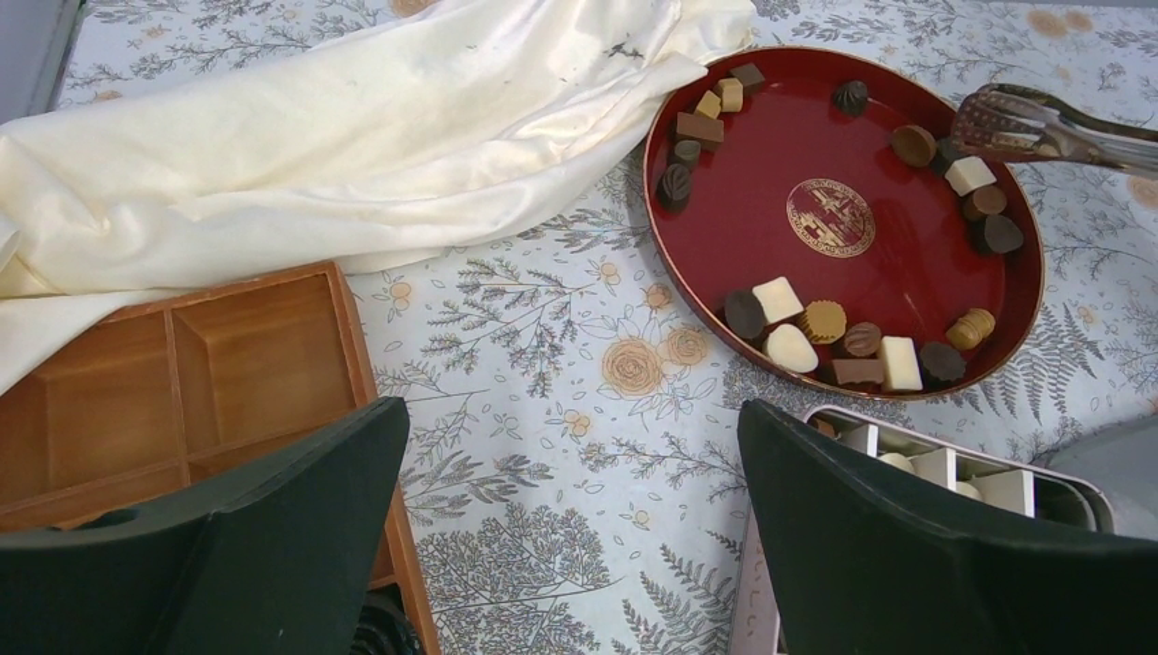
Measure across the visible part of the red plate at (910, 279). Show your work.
Actual size ≈ 29.8 cm
Opposite edges: (647, 148), (1040, 301)
Apparent size = √((1040 - 647)² + (301 - 148)²) = 422 px
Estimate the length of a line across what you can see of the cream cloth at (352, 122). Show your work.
Actual size ≈ 14.4 cm
Opposite edges: (328, 43), (396, 265)
Apparent size = √((396 - 328)² + (265 - 43)²) = 232 px
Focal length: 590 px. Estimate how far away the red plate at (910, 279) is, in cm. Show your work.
Depth = focal length × actual size / apparent size = 590 × 29.8 / 422 = 41.7 cm
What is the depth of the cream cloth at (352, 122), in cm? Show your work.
Depth = focal length × actual size / apparent size = 590 × 14.4 / 232 = 36.6 cm
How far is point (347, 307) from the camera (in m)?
0.32
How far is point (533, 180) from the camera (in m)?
0.36
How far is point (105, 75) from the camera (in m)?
0.41
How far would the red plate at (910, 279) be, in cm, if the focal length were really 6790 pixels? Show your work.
Depth = focal length × actual size / apparent size = 6790 × 29.8 / 422 = 479.5 cm
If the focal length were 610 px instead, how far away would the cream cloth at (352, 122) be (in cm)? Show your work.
Depth = focal length × actual size / apparent size = 610 × 14.4 / 232 = 37.9 cm
